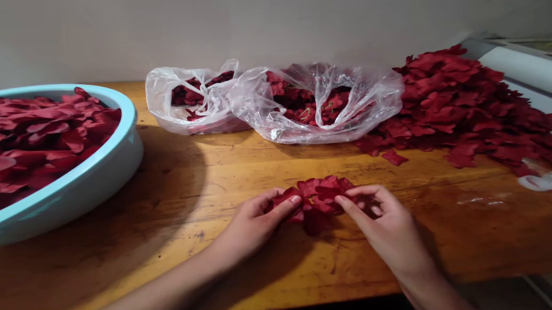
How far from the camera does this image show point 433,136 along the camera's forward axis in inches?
14.07

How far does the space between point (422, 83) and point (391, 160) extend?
200mm

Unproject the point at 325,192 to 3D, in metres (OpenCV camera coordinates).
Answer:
(0.067, 0.067, 0.231)

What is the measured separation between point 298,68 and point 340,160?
0.272 meters

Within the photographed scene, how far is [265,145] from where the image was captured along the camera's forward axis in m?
0.344

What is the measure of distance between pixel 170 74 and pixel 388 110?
0.418 m

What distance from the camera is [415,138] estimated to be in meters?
0.345

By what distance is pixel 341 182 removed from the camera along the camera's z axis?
28.1 centimetres

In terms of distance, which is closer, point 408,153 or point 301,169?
point 301,169

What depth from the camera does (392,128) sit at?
34.2 centimetres

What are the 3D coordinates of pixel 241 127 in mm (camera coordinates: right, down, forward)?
(-76, -79, 365)

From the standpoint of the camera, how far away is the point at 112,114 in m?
0.244

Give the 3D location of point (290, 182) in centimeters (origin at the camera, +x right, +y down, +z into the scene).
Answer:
(2.3, 6.1, 28.6)

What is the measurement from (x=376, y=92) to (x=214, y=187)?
0.351 meters

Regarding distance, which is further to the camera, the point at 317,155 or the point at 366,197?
the point at 317,155

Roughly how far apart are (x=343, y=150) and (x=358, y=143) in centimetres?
3.6

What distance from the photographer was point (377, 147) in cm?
34.2

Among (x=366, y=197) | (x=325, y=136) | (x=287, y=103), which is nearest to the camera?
(x=366, y=197)

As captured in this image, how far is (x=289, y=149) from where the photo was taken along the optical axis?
1.117ft

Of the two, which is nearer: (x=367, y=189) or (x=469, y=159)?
(x=367, y=189)

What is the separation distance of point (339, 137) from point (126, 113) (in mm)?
341

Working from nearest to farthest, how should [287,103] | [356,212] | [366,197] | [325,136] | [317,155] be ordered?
1. [356,212]
2. [366,197]
3. [325,136]
4. [317,155]
5. [287,103]

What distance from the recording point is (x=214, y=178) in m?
0.288
